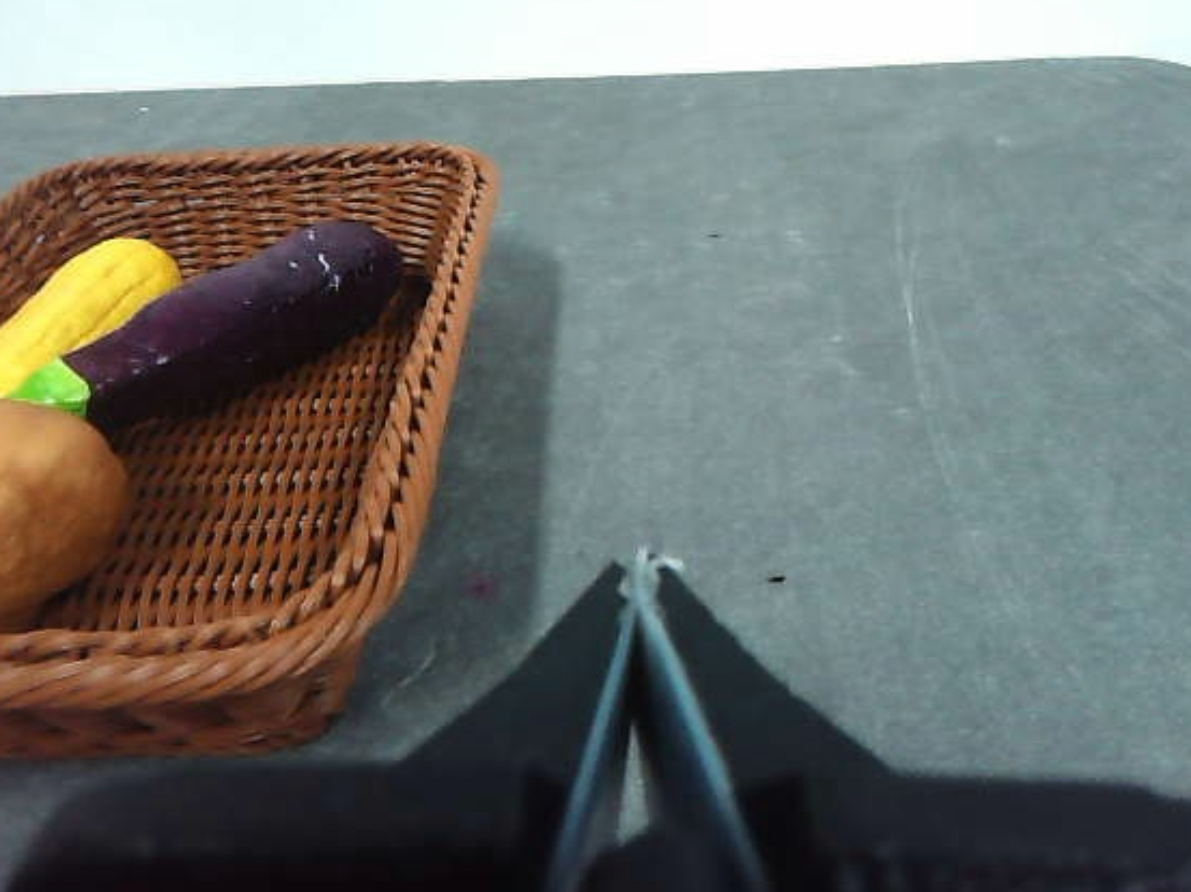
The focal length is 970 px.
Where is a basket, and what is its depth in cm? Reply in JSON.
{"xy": [405, 466], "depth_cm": 24.0}
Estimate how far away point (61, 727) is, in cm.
21.9
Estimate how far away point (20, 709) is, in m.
0.189
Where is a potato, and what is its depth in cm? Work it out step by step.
Position in the image: (18, 507)
Edge pixels: (35, 406), (35, 615)
Size in pixels = 615 - 406 = 209 px
Actual size ≈ 5.4 cm
Distance = focal length · actual size / size in pixels = 970 · 5.4 / 209 = 25.1 cm
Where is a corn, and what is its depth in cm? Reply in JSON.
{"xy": [61, 313], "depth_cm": 32.4}
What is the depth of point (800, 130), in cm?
61.8
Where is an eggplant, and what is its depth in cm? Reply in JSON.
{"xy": [233, 324], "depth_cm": 32.4}
